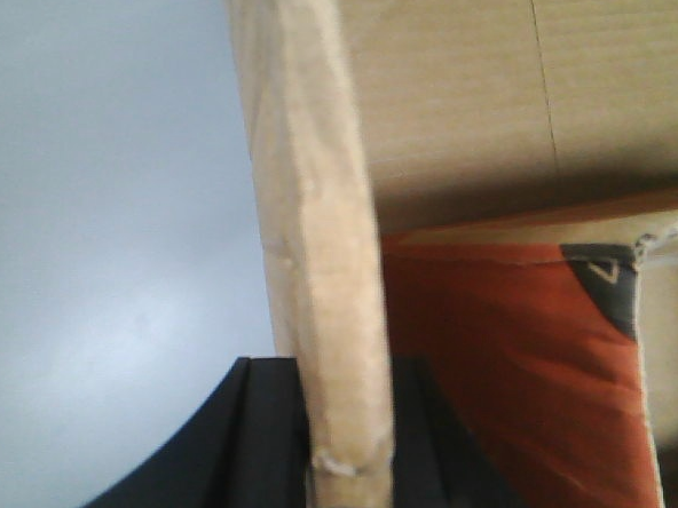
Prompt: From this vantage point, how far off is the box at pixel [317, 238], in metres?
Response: 0.080

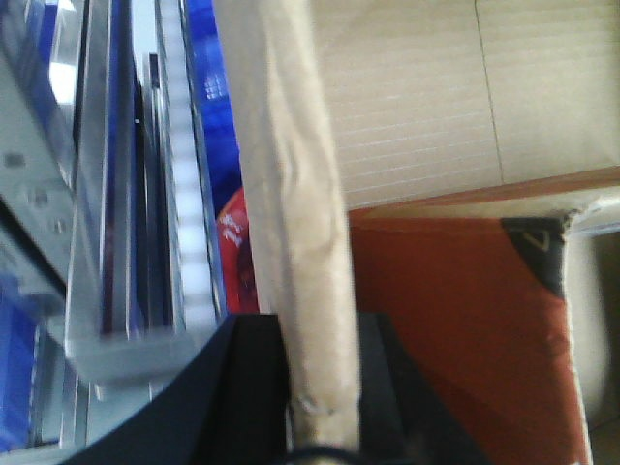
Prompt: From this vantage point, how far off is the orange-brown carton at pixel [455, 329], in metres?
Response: 0.160

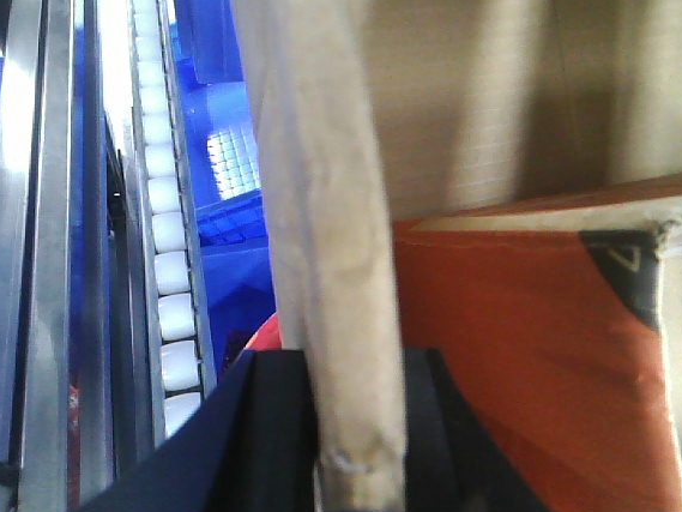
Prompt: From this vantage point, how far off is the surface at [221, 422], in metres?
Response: 0.086

